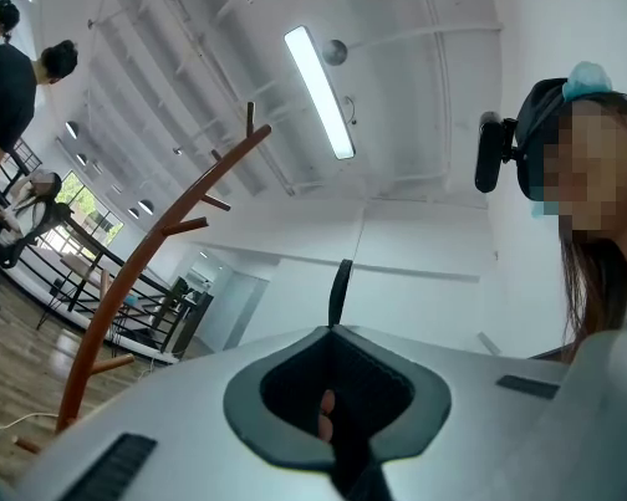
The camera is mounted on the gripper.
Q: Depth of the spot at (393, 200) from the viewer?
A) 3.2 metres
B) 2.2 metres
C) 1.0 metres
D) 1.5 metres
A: B
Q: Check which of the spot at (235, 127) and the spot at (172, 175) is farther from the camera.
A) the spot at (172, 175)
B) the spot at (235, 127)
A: A
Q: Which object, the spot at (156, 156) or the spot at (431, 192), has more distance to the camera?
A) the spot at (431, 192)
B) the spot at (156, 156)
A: B
